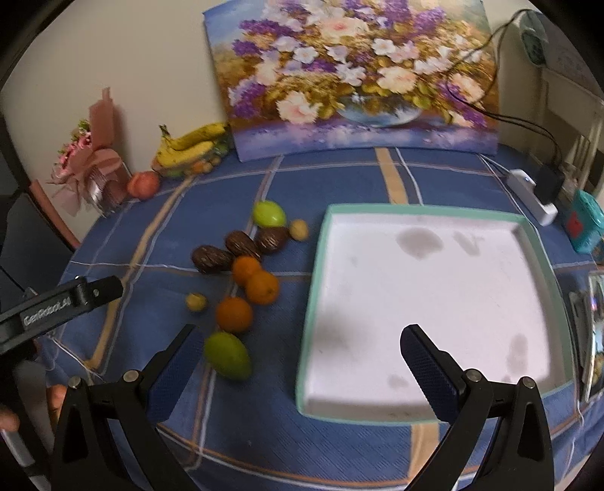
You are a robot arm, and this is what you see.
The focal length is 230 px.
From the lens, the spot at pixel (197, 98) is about 42.0 centimeters away.
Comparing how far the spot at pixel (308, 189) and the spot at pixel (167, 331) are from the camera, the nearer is the spot at pixel (167, 331).
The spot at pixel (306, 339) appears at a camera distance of 18.2 centimeters.
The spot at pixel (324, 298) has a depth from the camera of 22.7 centimeters.
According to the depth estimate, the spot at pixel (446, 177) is 30.7 centimeters from the camera.
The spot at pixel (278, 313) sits 22.9 centimeters from the camera.
